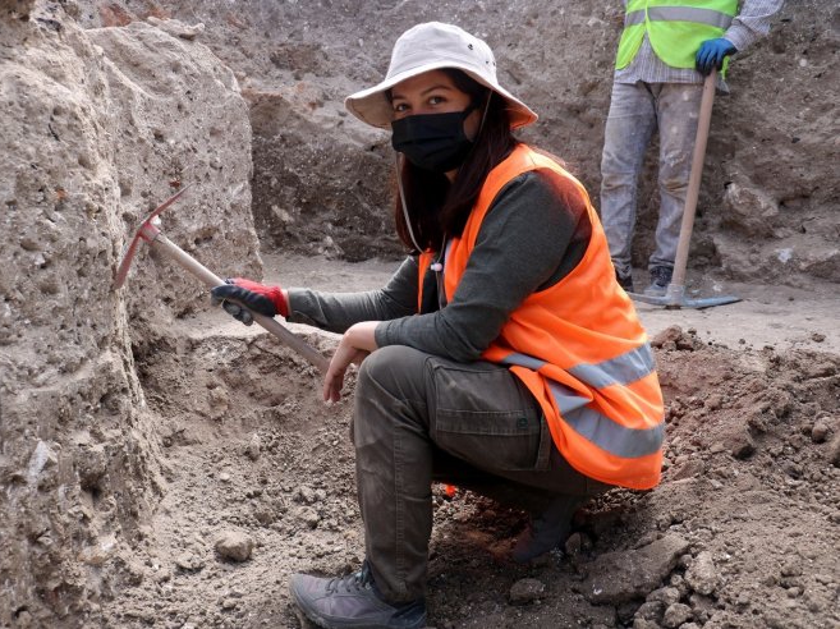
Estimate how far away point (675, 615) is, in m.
1.997
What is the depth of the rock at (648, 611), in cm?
204.9
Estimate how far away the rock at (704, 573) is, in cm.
207.0
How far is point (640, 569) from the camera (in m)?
2.145
